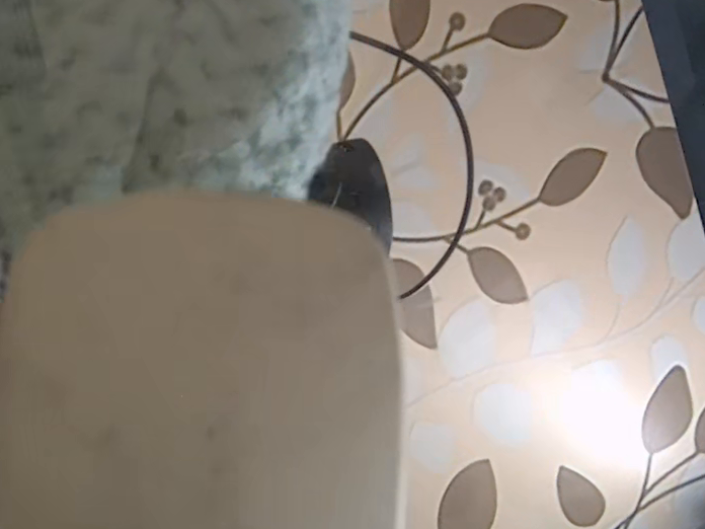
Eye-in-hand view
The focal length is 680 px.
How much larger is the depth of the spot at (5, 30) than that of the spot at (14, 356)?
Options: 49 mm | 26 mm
49 mm
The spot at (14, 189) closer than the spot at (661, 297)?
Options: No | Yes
Yes
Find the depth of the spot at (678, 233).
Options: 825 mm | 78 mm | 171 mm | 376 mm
825 mm
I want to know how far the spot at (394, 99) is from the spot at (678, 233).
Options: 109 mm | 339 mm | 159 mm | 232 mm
339 mm
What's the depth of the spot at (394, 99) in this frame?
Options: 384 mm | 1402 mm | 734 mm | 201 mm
734 mm
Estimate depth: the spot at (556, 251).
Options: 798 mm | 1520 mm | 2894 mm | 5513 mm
798 mm
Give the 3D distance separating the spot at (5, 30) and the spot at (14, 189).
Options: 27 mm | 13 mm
27 mm
